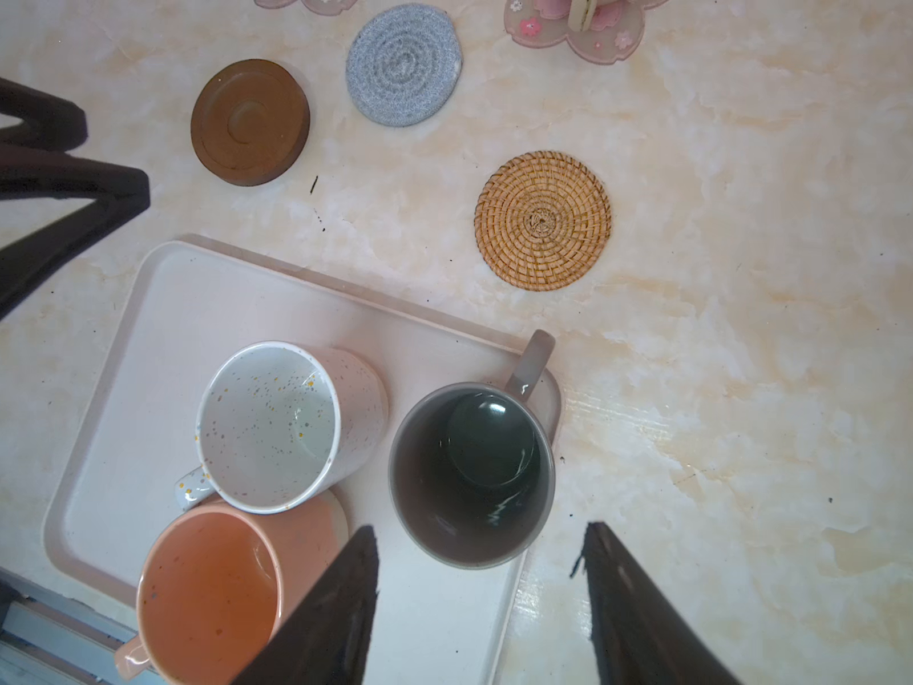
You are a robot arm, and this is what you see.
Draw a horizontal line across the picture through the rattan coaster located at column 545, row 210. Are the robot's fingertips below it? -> Yes
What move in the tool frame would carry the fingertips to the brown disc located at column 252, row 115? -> Left: 7.9 inches, then up: 3.5 inches, then forward: 13.1 inches
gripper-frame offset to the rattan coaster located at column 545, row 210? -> Right: 2.2 inches, then up: 1.0 inches, then forward: 9.9 inches
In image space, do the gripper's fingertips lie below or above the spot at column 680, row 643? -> Above
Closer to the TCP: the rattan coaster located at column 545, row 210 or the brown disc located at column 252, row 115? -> The rattan coaster
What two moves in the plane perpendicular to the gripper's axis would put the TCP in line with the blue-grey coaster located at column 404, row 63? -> Left: 2.4 inches, then up: 5.1 inches
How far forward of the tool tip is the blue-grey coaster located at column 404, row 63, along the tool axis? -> 13.3 inches
